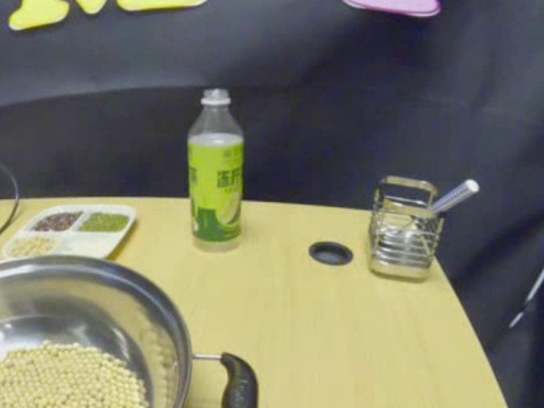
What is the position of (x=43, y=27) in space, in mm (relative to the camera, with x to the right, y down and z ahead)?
(-378, -393, 629)

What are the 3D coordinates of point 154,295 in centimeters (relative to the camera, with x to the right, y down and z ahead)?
(-8.8, 7.6, 30.3)

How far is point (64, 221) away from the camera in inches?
21.84

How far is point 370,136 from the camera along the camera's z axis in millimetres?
742

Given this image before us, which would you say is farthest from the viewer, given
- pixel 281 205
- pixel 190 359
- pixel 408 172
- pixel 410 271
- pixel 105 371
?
pixel 408 172

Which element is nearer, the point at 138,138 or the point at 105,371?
the point at 105,371

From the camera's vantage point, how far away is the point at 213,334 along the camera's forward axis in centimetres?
37.0

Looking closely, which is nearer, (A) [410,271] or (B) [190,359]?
(B) [190,359]

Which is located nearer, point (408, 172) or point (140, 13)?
point (140, 13)

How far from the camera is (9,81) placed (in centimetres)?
65.6

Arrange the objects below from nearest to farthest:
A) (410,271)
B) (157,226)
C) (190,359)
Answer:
(190,359), (410,271), (157,226)

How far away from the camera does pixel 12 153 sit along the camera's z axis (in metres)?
0.707

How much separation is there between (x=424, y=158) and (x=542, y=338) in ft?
1.713

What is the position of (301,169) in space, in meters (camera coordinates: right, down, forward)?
(0.052, -0.072, 0.764)

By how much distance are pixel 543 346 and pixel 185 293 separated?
0.813m

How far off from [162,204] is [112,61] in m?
0.305

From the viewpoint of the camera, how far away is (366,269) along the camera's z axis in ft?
1.661

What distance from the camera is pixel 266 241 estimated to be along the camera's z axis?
55.8cm

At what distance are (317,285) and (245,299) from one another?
86 mm

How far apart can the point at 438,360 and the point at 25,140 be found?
0.767 m

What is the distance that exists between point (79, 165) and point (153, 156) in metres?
0.142

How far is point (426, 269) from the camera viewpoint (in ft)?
1.574

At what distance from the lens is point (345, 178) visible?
773 millimetres
